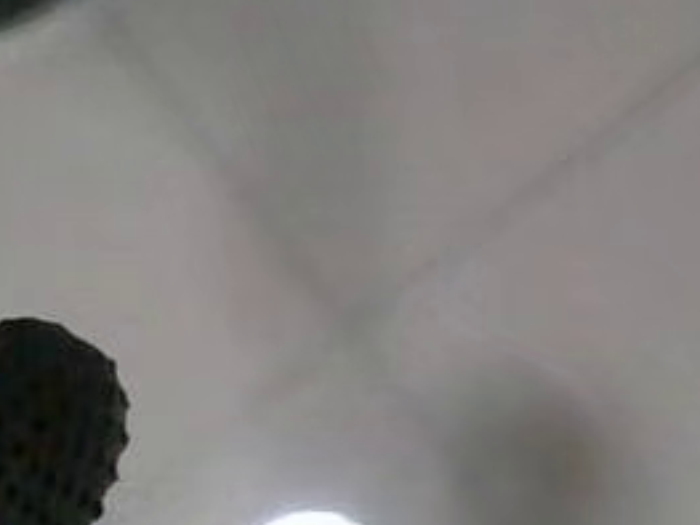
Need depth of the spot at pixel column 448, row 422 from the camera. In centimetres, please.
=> It's about 62.8 cm away.
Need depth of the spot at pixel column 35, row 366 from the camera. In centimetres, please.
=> It's about 8.6 cm away.
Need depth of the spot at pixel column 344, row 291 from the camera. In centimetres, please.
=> It's about 64.6 cm away.
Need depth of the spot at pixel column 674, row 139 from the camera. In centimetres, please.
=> It's about 70.1 cm away.
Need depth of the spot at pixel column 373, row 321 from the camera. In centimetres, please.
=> It's about 64.2 cm away.
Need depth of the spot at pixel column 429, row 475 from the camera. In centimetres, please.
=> It's about 62.1 cm away.
